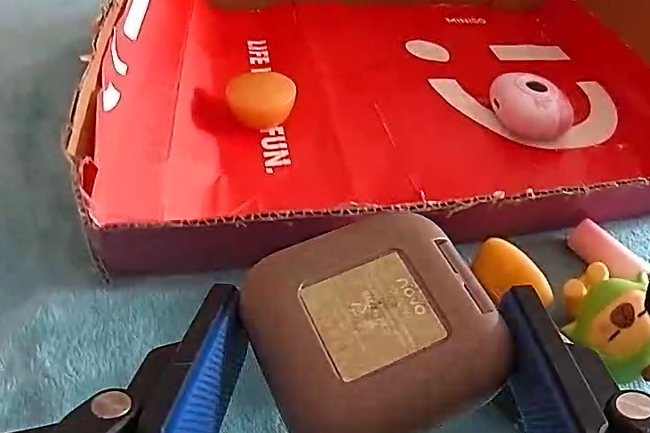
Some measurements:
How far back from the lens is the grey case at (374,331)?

approx. 10.2 cm

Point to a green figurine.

(615,319)

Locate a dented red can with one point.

I can't find the dented red can in this picture.

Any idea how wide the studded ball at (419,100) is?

I don't see the studded ball anywhere in the frame.

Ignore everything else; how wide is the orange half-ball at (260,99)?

approx. 3.7 cm

